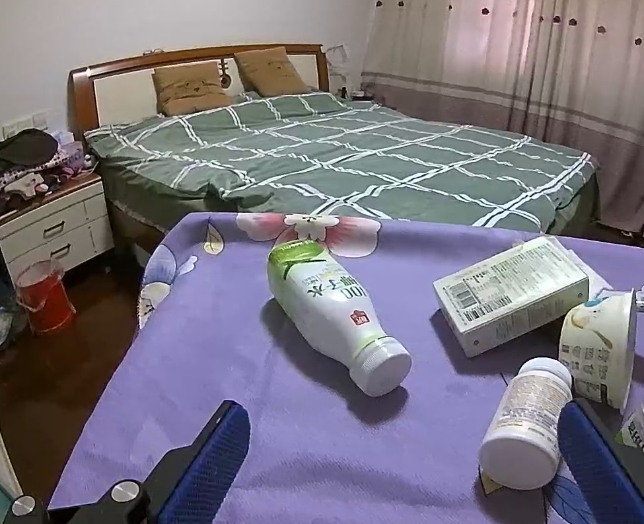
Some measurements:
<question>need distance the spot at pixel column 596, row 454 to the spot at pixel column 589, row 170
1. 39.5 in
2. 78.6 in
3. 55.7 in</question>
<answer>2</answer>
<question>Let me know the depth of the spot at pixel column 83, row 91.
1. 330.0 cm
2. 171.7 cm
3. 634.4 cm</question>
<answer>2</answer>
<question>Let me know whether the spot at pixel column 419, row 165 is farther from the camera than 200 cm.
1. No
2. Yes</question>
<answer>1</answer>
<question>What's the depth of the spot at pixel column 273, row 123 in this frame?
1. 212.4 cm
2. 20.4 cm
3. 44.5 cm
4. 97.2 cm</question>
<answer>1</answer>
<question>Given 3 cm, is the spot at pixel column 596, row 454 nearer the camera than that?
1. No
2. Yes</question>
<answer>1</answer>
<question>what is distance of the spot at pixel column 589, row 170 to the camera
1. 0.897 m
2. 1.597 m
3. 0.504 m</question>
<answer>2</answer>
